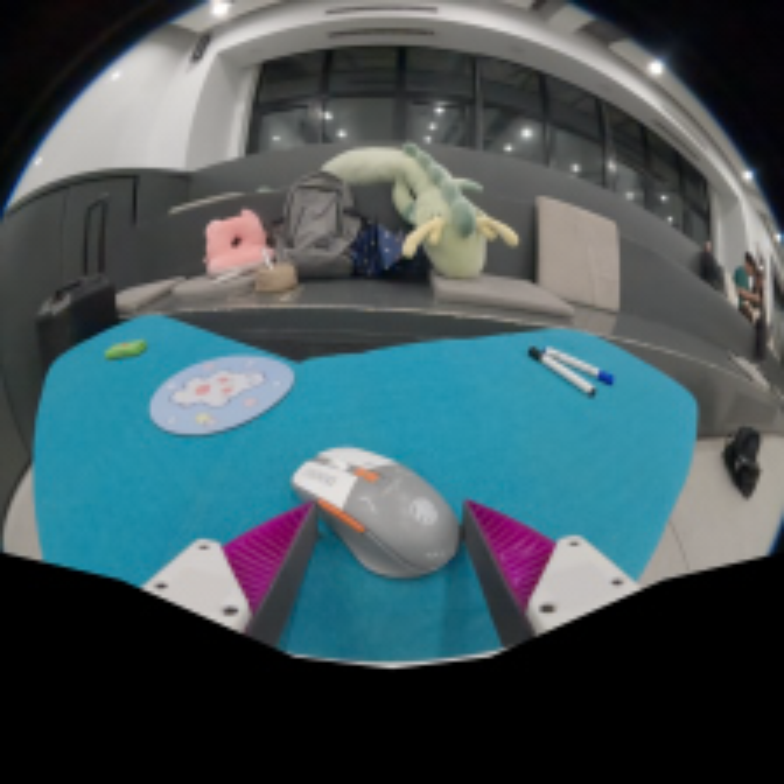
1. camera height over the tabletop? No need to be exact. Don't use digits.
Eighteen centimetres
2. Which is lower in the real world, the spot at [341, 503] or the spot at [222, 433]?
The spot at [222, 433]
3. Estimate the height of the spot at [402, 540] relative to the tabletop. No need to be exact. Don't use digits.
Three centimetres
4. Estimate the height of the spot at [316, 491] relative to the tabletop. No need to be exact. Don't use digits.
Three centimetres
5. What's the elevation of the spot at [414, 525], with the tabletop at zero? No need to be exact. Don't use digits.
Four centimetres
